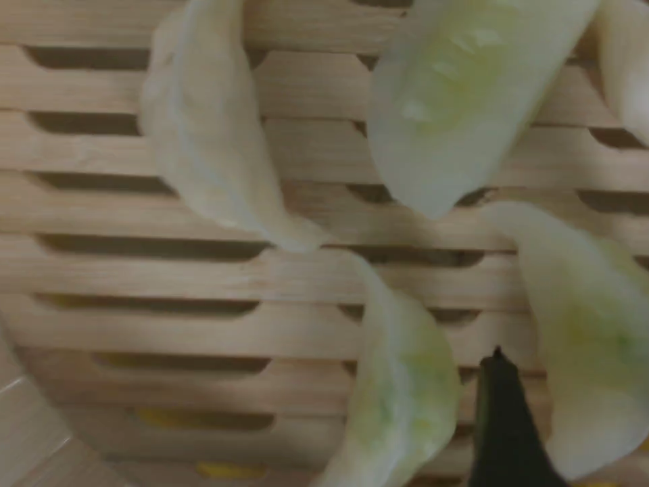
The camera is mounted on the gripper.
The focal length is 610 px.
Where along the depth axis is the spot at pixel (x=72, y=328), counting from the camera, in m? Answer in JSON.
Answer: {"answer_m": 0.150}
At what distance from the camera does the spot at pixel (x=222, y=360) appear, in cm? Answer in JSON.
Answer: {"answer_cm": 14.8}
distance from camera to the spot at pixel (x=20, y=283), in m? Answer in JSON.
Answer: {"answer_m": 0.148}
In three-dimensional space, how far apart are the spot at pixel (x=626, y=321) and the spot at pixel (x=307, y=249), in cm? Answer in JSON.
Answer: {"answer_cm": 7.1}
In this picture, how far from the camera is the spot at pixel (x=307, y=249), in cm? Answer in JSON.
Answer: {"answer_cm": 14.0}
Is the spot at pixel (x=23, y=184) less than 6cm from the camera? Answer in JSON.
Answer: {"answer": false}
